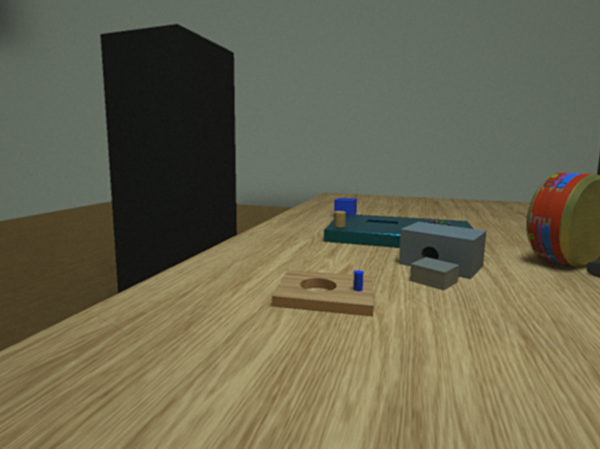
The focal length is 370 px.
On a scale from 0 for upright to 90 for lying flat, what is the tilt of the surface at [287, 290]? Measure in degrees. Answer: 90
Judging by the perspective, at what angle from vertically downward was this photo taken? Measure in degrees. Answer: 78
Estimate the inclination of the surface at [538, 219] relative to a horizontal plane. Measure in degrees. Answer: 87
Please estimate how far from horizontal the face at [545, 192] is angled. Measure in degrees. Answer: 52
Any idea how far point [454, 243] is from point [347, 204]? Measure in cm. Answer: 25.1
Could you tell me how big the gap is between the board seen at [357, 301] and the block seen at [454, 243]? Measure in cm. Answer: 6.7
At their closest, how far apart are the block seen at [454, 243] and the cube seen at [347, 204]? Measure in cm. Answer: 18.2
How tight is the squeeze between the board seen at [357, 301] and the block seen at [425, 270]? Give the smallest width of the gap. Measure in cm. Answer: 3.6
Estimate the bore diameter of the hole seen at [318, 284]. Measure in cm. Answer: 2.7
